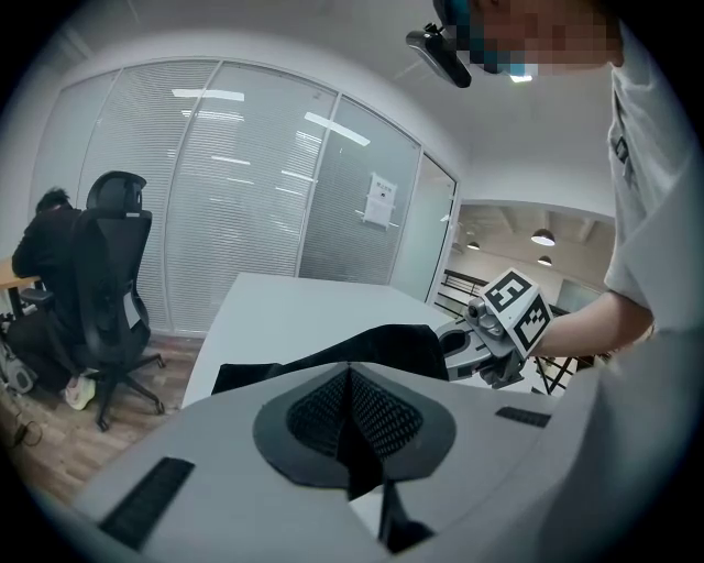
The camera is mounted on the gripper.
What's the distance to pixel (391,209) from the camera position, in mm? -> roughly 1641 millimeters
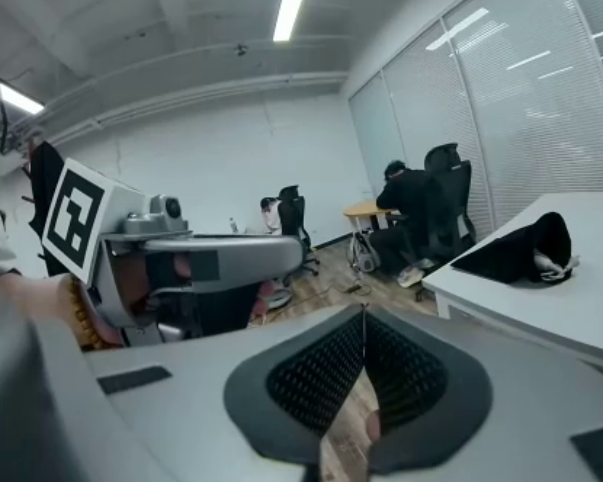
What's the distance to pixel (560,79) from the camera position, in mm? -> roughly 507 millimeters
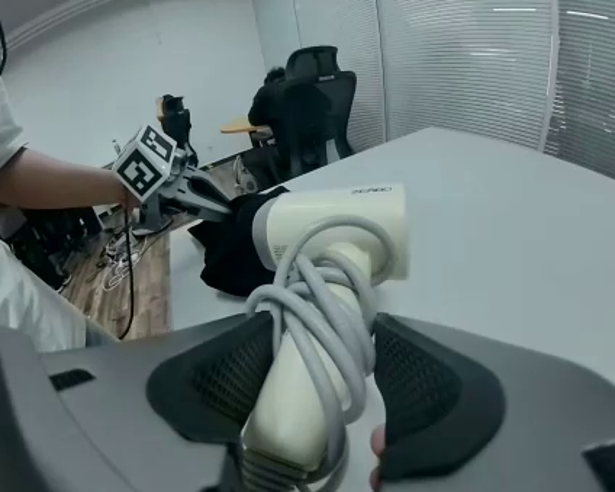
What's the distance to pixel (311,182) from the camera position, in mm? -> roughly 541 millimeters
